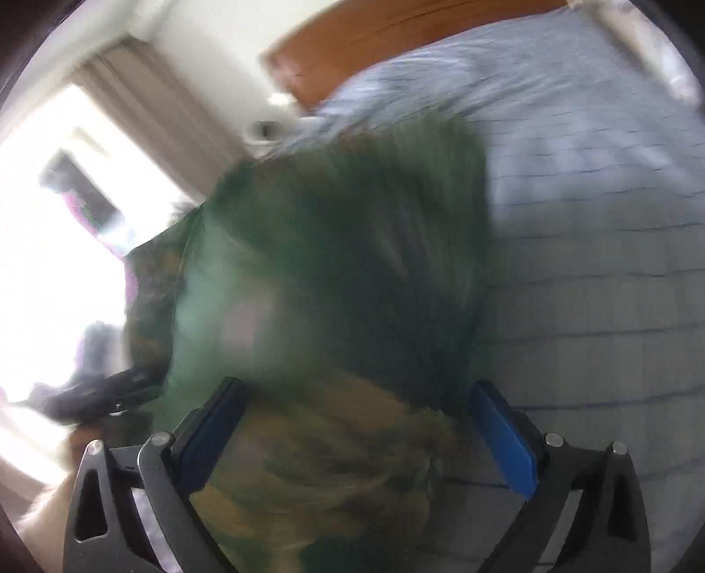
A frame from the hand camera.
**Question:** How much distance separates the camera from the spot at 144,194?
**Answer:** 1.79m

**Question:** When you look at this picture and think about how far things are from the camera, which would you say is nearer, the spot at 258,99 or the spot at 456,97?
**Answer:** the spot at 456,97

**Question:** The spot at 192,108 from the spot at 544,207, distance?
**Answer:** 2.34m

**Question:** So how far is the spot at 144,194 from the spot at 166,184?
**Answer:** 0.30m

